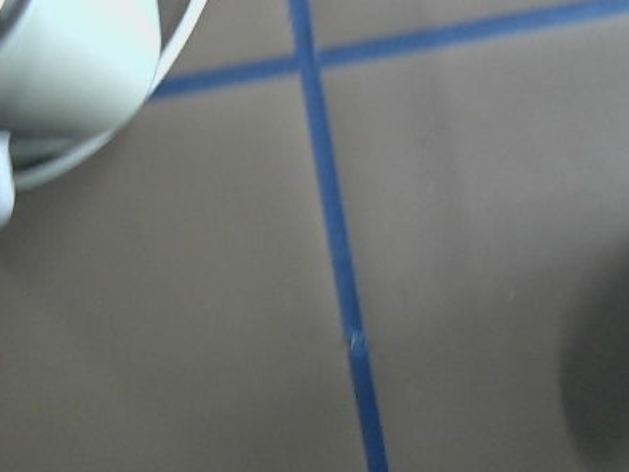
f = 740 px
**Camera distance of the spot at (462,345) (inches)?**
14.1

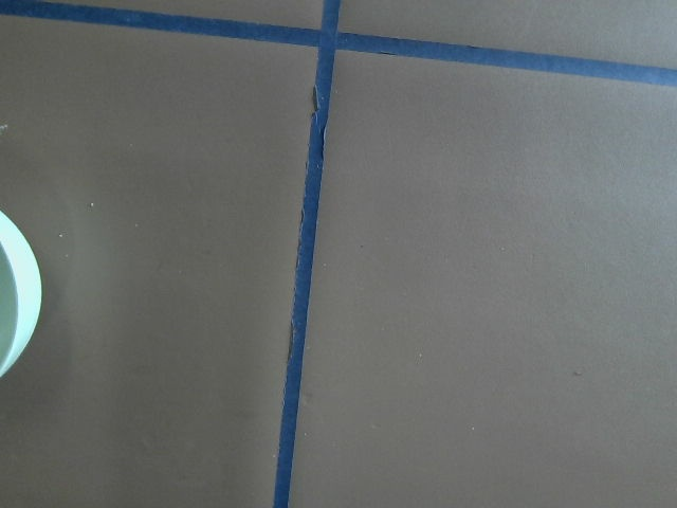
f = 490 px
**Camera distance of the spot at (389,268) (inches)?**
12.3

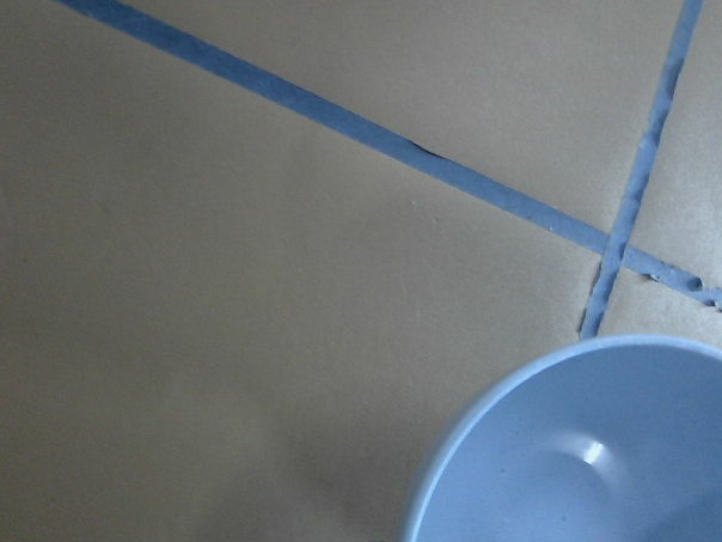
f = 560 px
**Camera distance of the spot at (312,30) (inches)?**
8.5

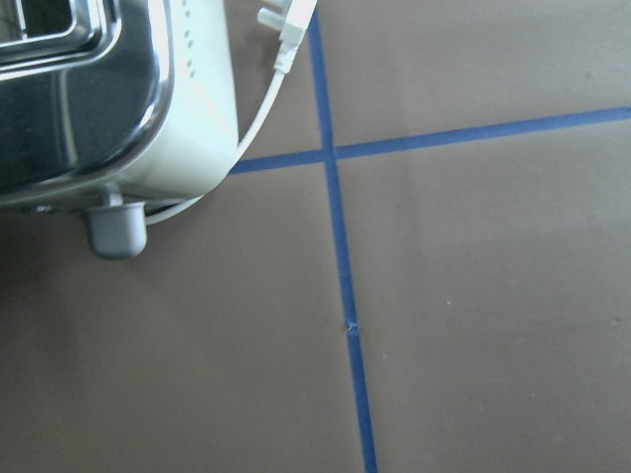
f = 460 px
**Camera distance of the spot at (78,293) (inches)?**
14.0

